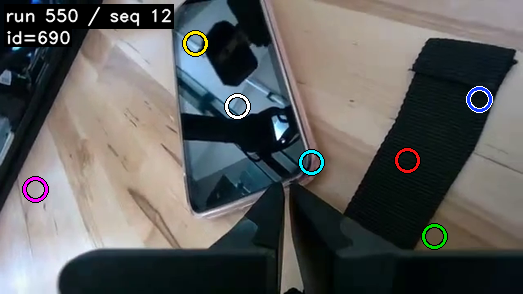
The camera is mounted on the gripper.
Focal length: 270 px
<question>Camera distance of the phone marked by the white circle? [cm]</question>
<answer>about 14.2 cm</answer>
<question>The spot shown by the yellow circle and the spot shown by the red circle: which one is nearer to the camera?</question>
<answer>the spot shown by the red circle</answer>
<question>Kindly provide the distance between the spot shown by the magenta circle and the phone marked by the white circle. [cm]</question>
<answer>about 29.1 cm</answer>
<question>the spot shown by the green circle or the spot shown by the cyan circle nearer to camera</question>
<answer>the spot shown by the green circle</answer>
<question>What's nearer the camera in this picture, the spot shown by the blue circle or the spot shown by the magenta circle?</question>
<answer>the spot shown by the blue circle</answer>
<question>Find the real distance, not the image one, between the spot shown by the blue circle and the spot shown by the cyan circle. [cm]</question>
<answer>about 6.2 cm</answer>
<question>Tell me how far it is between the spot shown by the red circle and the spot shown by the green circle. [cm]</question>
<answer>about 2.7 cm</answer>
